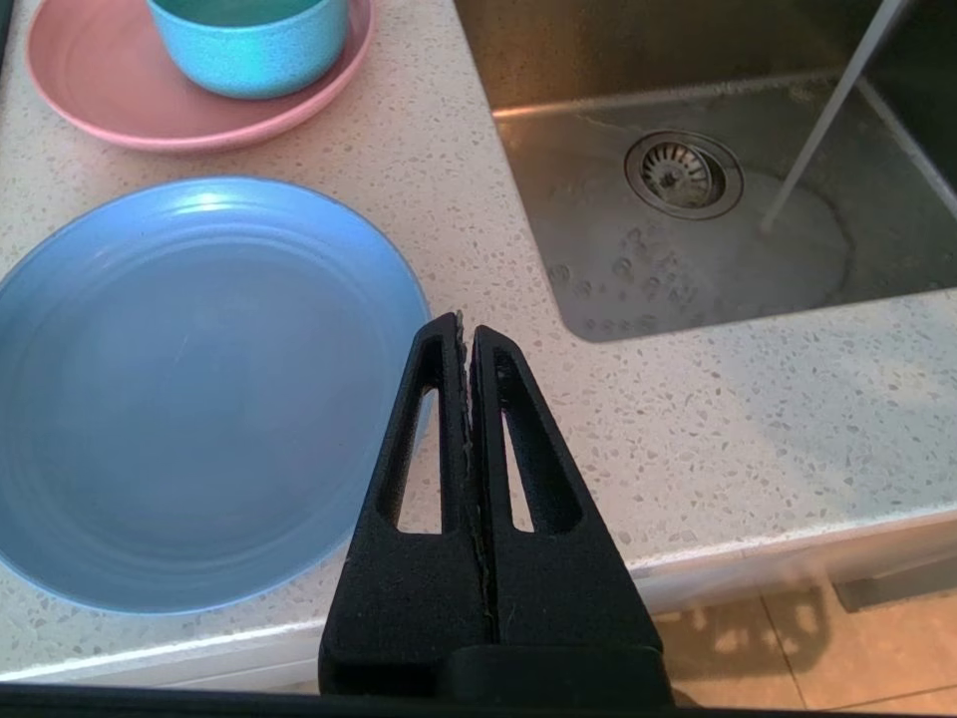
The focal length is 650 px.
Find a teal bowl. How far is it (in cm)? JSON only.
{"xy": [255, 48], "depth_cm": 33.7}
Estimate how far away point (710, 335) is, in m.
0.310
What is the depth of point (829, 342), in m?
0.307
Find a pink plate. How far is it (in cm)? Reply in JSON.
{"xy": [109, 78], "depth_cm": 38.9}
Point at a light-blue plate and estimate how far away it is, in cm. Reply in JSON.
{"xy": [179, 362], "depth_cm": 30.0}
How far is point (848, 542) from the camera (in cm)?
27.6
